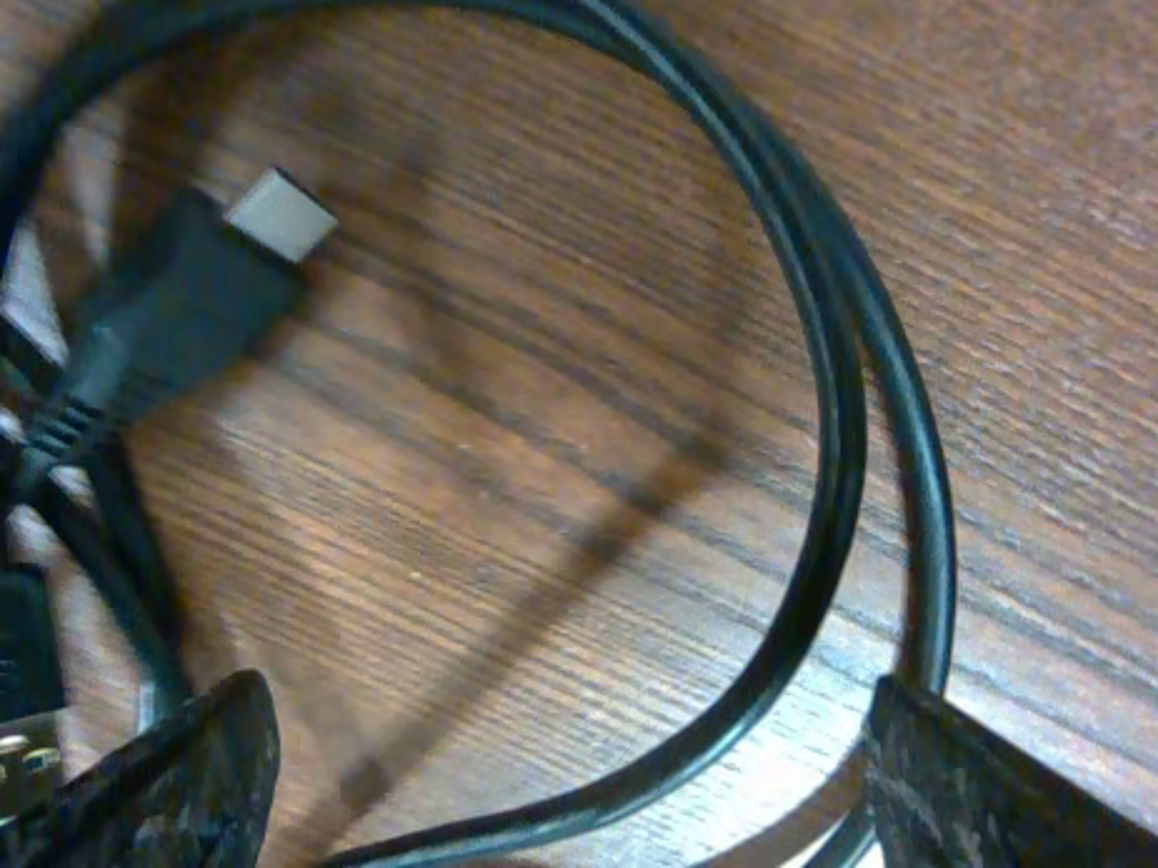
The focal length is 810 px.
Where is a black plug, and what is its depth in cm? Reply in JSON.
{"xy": [206, 283], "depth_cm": 11.0}
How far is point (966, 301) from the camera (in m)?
0.122
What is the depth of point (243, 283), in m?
0.112
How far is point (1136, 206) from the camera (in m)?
0.119
